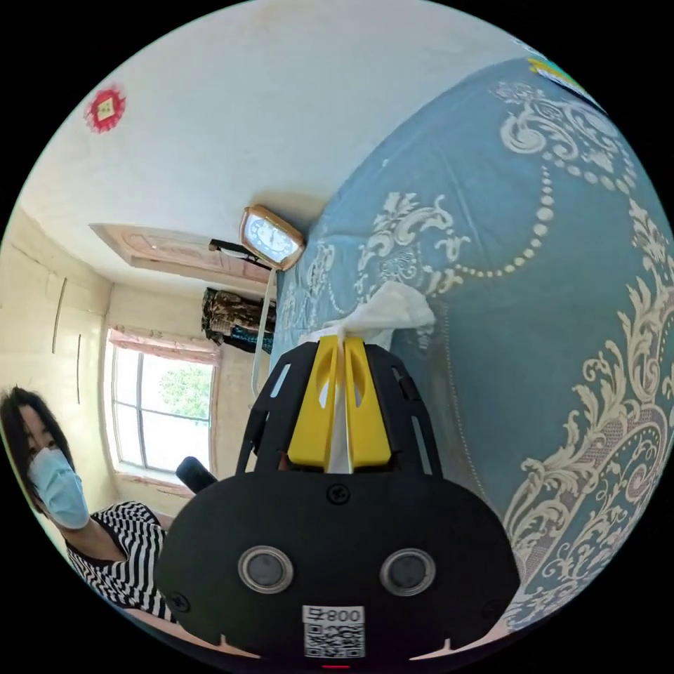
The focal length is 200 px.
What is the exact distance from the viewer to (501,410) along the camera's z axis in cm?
16.1

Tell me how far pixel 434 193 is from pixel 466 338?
0.278 m

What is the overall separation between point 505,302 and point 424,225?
0.691 feet

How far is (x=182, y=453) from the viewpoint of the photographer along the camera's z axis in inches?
111.03

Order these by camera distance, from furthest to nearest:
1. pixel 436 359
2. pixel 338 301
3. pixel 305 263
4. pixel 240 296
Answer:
pixel 240 296 > pixel 305 263 > pixel 338 301 > pixel 436 359

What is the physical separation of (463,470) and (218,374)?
3.687 meters

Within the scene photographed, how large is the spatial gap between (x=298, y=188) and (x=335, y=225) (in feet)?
1.025

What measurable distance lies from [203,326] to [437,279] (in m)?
2.856

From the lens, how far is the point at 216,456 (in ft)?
9.958

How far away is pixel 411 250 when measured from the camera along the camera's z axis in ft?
1.062

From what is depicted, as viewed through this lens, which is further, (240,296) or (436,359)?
(240,296)

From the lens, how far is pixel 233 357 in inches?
125.93

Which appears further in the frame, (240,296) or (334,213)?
(240,296)

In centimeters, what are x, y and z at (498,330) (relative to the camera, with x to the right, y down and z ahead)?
(18.6, -1.6, 18.0)

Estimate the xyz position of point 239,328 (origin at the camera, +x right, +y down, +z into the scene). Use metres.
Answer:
(-1.353, -0.217, 2.518)

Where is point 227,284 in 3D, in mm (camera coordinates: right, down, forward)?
(-1364, -736, 2157)

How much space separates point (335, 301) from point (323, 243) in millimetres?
337

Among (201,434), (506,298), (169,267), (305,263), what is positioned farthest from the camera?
(201,434)

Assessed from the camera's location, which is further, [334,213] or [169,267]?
[169,267]

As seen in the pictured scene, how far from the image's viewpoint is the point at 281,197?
766 millimetres

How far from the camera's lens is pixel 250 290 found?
2.318 metres

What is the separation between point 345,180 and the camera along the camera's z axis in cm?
63.3

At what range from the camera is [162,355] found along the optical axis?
100.22 inches
